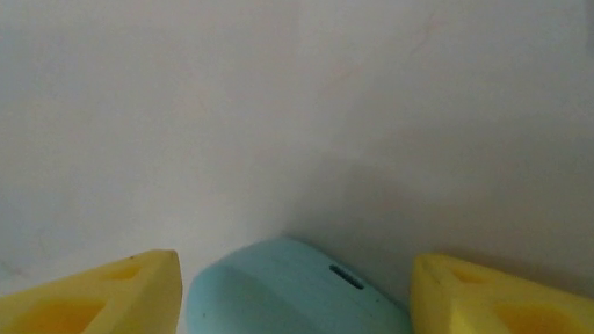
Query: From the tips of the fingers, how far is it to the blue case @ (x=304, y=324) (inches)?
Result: 0.4 inches
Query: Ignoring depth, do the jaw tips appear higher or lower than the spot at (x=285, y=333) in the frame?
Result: higher
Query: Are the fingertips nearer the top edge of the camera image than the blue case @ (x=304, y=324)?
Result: yes
